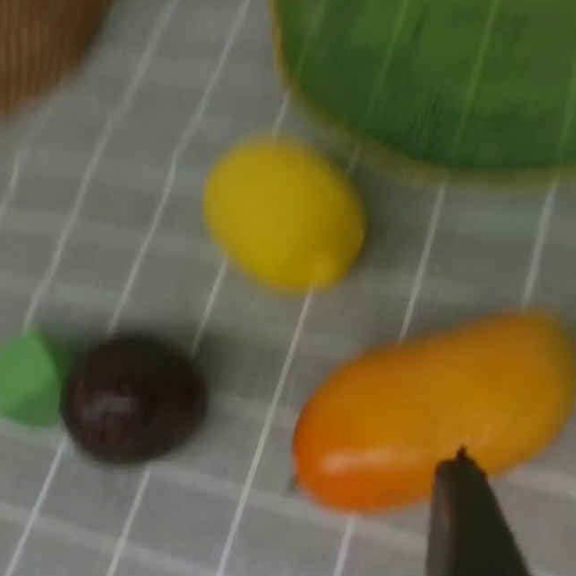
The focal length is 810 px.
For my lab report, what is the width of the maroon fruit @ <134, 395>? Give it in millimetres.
59 millimetres
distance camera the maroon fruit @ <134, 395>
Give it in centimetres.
33.3 centimetres
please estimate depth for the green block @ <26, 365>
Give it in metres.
0.380 metres
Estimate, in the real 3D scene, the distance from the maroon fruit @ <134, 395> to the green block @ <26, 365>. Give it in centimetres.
7.4 centimetres
